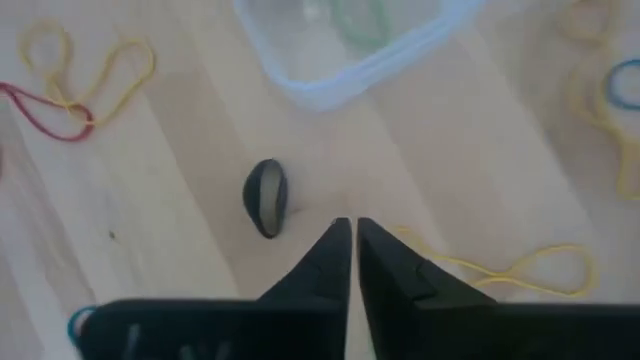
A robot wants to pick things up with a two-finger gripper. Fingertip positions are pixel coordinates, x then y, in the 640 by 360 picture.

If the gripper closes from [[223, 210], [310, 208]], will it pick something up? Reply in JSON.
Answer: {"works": true}

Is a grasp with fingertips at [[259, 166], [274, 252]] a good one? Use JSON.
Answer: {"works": false, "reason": "finger_hits_object"}

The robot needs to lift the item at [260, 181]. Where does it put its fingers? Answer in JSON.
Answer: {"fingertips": [[232, 198], [300, 200]]}

